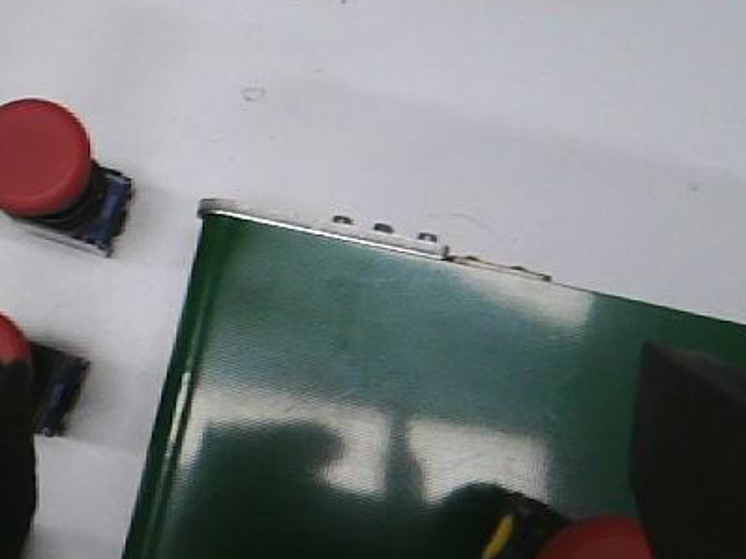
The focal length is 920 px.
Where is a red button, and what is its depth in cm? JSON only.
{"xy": [27, 152], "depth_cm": 28.5}
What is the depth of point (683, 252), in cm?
35.9
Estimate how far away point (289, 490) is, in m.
0.27
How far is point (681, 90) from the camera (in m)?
0.38
